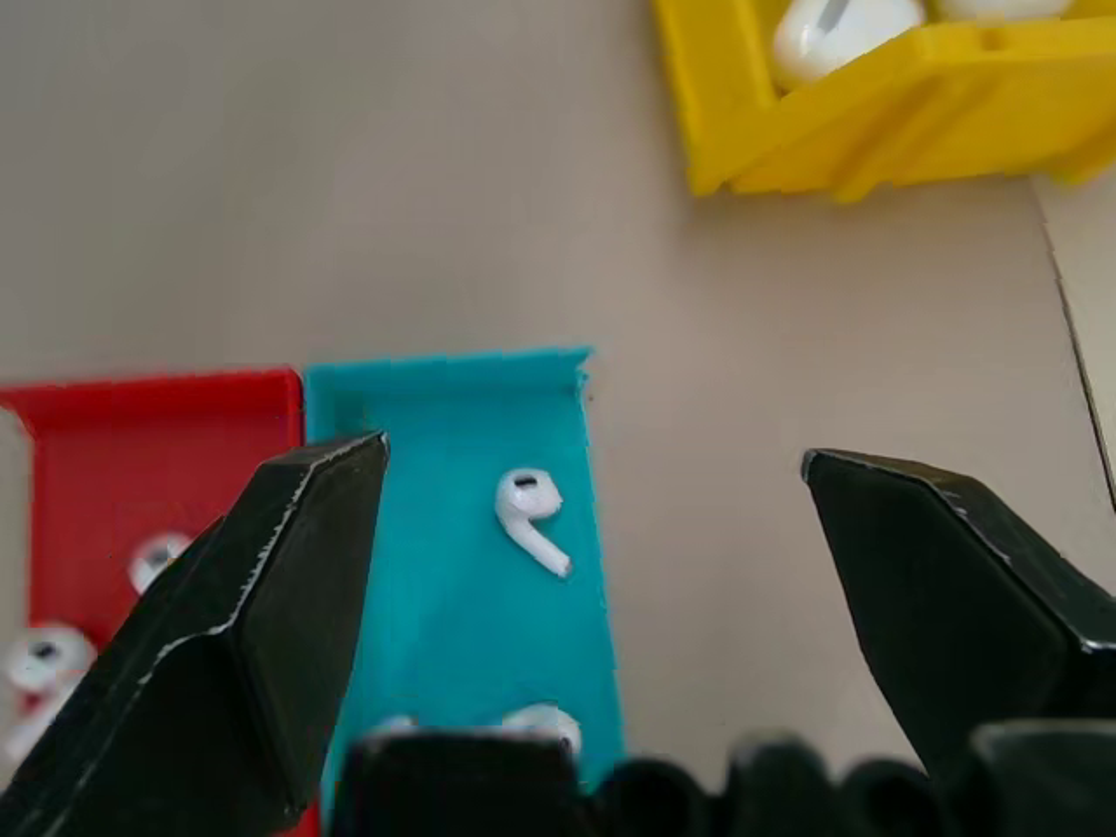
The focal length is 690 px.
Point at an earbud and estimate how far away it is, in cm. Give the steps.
Location: (529, 496)
Endpoints: (523, 470), (537, 560)
Apparent size = √((537 − 523)² + (560 − 470)²) = 91 px
True size ≈ 2.4 cm
Depth = focal length × true size ÷ apparent size = 690 × 2.4 ÷ 91 = 18.2 cm
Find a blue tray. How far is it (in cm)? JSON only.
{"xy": [462, 609], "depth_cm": 18.0}
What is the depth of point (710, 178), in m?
0.202
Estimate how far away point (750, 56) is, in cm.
18.8
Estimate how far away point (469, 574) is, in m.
0.182
